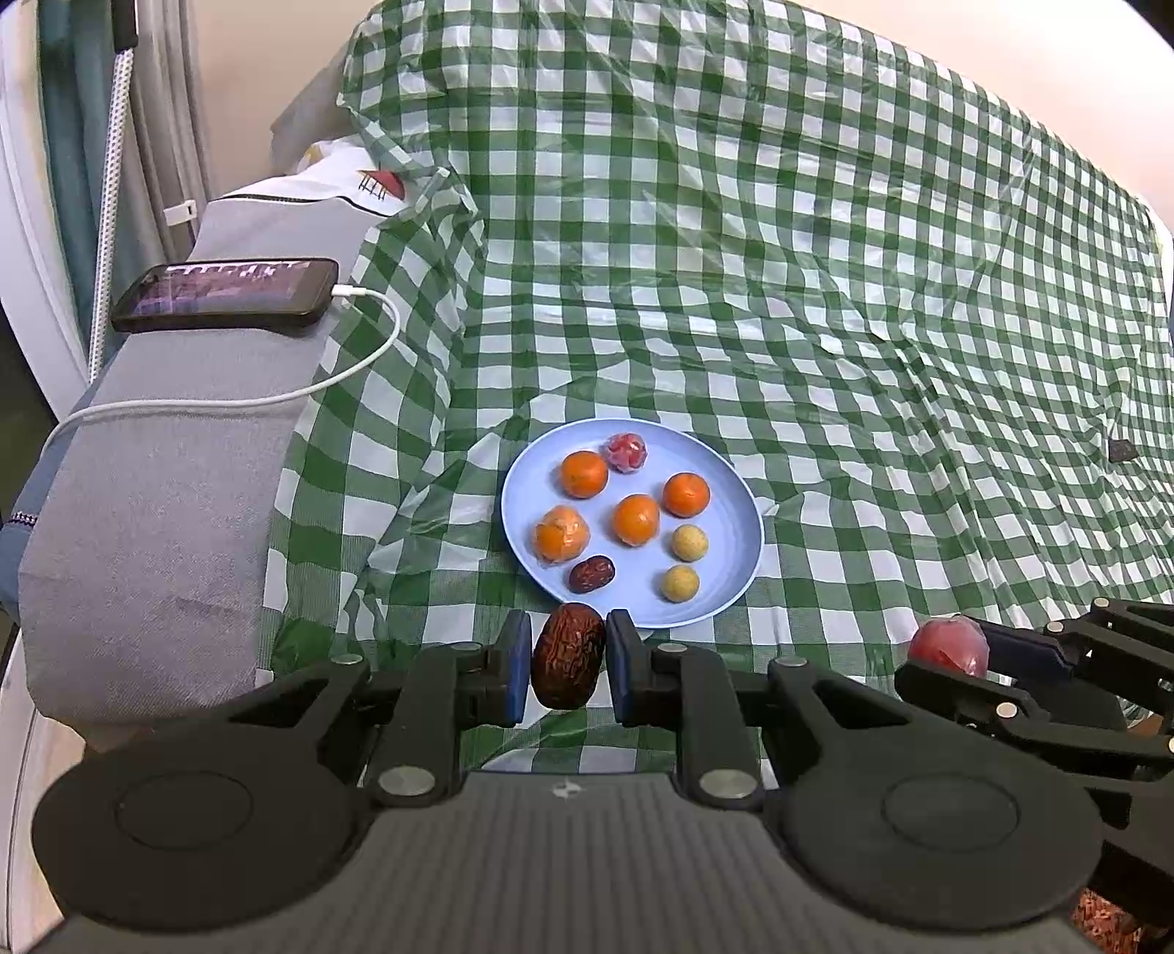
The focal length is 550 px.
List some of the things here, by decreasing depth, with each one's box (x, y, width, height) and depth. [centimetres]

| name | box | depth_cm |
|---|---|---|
| green checkered tablecloth | [261, 0, 913, 771] | 68.0 |
| light blue plate | [501, 418, 263, 210] | 42.4 |
| yellow round fruit | [671, 524, 38, 38] | 39.5 |
| yellow round fruit | [660, 565, 39, 37] | 37.1 |
| black smartphone | [111, 258, 228, 75] | 30.4 |

